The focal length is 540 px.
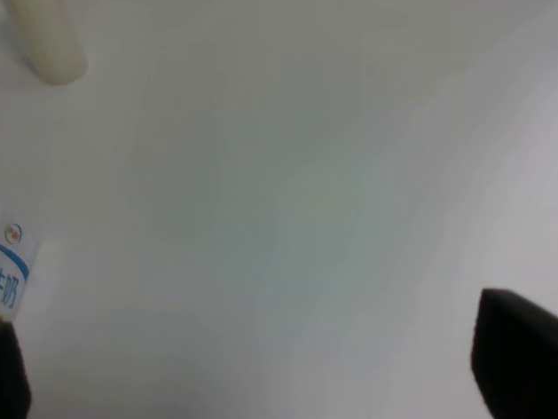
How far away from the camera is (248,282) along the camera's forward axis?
0.41m

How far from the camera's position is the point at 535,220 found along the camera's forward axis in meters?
0.43

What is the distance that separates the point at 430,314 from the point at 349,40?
1.030 feet

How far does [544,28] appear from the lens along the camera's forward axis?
1.872 ft

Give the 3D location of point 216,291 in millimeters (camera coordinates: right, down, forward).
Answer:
(-47, 62, 413)

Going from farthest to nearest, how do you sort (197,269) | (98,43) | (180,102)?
(98,43), (180,102), (197,269)

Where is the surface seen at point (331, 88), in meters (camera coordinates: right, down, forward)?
(0.051, -0.118, 0.535)

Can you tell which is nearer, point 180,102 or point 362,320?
point 362,320

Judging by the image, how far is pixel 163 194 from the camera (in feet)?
1.54

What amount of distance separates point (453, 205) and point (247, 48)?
0.898ft

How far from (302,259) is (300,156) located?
0.349ft

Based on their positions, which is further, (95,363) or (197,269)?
(197,269)

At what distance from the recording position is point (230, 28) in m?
0.60

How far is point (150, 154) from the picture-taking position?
1.629 feet

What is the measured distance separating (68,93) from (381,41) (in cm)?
32.1

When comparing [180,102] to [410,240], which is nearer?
[410,240]

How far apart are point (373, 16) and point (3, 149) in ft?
1.30

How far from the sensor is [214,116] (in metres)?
0.52

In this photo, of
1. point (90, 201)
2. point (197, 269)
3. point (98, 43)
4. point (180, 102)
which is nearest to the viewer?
point (197, 269)

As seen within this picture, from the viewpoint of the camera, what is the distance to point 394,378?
36.7cm

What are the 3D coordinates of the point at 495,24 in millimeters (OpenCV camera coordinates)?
(227, -194, 578)

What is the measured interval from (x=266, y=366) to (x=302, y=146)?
0.20m

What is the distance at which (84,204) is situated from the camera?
468 millimetres
